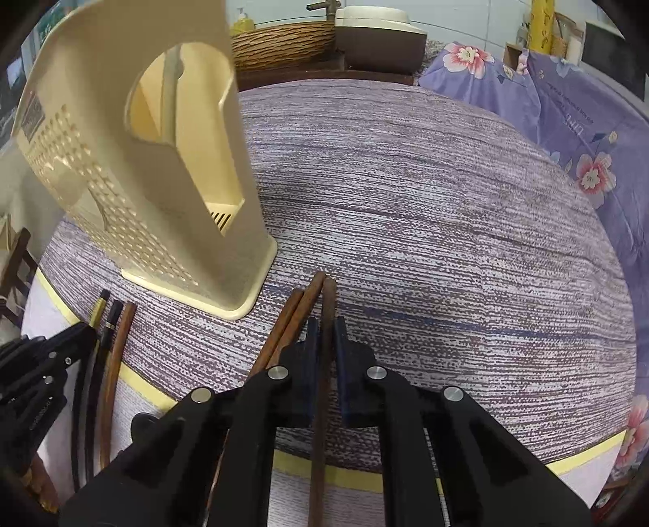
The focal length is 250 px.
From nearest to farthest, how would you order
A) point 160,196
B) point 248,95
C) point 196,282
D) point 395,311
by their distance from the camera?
point 160,196 < point 196,282 < point 395,311 < point 248,95

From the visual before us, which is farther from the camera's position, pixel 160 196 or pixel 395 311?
pixel 395 311

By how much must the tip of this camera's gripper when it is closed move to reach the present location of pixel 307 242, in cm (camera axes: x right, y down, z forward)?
(-1.3, -4.9, 3.5)

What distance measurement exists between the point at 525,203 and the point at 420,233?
13.2 cm

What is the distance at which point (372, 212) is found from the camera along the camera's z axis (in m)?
0.18

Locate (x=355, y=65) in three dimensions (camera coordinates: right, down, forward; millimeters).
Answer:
(76, -496, 486)

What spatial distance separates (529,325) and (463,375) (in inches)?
2.36

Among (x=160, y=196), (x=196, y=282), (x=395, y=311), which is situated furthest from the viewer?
(x=395, y=311)

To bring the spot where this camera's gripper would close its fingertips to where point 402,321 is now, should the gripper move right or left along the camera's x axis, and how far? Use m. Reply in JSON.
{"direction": "right", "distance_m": 0.041}

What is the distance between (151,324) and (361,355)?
138 mm

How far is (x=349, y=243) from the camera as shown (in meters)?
0.16

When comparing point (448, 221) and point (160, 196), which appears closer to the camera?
point (160, 196)

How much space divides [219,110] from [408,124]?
0.857ft

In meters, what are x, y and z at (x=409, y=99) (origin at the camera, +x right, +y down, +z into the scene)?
(0.134, -0.259, 0.322)

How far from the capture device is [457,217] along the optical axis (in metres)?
0.17

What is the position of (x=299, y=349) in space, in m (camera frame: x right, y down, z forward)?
(-0.010, 0.032, 0.088)

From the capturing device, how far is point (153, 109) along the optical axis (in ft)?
0.30

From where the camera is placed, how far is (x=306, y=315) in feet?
0.43

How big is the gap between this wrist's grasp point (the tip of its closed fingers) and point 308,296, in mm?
22

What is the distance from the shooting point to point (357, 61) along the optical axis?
1.532 ft

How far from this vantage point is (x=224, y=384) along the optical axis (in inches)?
4.46

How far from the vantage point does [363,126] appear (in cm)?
25.9

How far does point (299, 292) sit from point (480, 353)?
11.0 cm

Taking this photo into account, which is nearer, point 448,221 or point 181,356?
point 181,356

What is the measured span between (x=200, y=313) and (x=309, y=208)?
0.349ft

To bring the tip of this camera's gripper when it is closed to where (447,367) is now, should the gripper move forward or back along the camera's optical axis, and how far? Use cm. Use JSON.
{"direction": "back", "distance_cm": 1.8}

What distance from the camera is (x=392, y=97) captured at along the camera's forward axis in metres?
0.33
